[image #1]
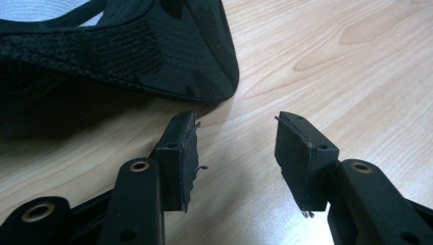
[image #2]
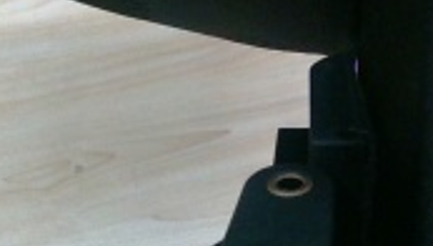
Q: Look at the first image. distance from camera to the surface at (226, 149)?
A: 12.6 centimeters.
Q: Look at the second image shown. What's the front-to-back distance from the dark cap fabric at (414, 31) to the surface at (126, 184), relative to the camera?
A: 26.6 centimeters.
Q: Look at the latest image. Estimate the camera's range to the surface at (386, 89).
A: 7.5 centimeters.
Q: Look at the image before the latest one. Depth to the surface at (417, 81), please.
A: 17.5 centimeters.
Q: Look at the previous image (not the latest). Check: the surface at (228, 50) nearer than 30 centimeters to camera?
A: Yep.
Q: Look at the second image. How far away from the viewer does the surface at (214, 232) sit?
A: 30.5 centimeters.
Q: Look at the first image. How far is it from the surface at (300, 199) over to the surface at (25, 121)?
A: 14.2 centimeters.
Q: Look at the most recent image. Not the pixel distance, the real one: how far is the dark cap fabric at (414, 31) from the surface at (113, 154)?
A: 29.4 centimeters.
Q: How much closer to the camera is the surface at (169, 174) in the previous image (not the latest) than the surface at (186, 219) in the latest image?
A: 23.7 centimeters.
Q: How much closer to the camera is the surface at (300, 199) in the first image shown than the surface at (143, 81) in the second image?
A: 30.5 centimeters.
